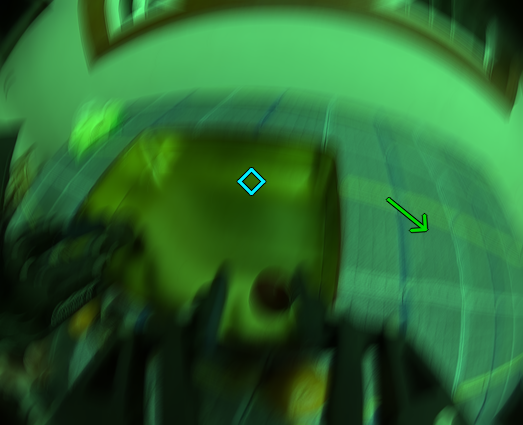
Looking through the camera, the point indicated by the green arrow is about 0.175 metres away.
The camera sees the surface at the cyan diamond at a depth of 0.214 metres.
